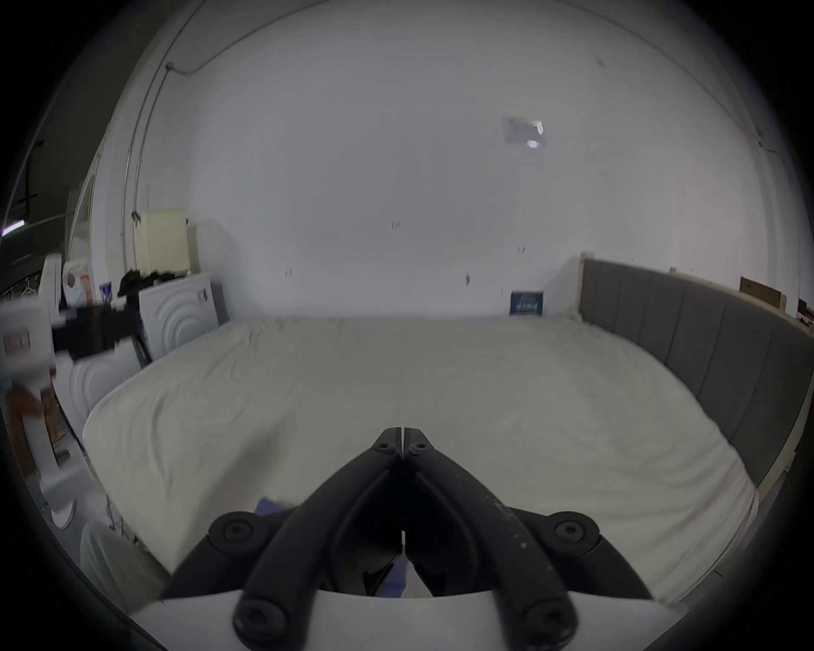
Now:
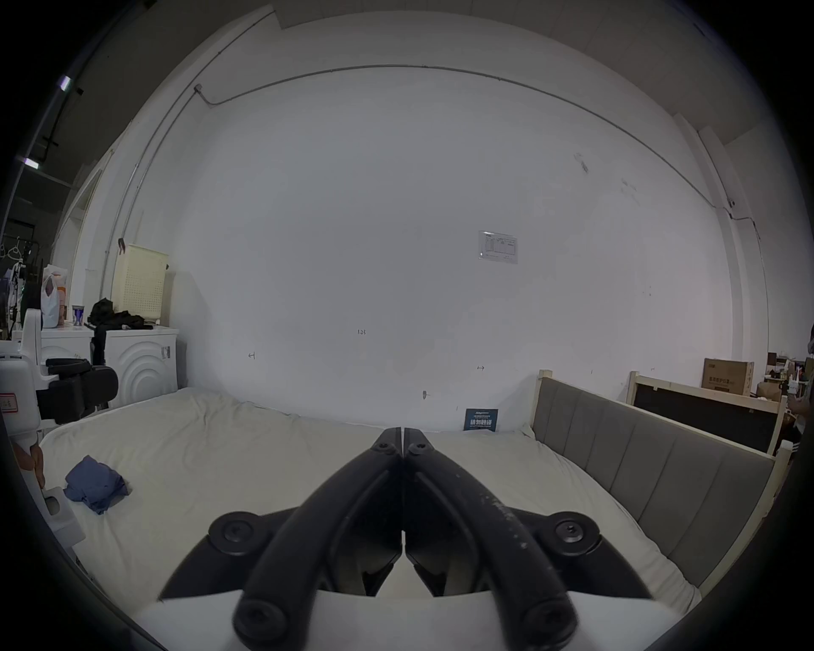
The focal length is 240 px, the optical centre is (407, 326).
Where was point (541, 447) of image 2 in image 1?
[589, 330]
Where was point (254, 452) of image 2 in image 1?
[303, 352]
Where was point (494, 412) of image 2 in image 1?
[539, 295]
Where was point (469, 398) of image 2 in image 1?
[513, 281]
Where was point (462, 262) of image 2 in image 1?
[489, 145]
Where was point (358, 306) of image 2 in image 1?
[389, 199]
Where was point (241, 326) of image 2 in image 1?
[273, 247]
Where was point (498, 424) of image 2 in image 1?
[544, 308]
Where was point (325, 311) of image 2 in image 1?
[356, 211]
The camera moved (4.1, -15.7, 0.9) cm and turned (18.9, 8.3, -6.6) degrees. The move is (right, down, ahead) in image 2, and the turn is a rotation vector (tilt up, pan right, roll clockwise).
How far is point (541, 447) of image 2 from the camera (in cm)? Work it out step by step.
Match in image 1: (589, 330)
Lens distortion: too large to triangulate
Depth by eye ≈ 86.3 cm
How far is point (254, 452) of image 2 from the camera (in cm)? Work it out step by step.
Match in image 1: (303, 352)
Lens distortion: too large to triangulate
Depth by eye ≈ 66.9 cm
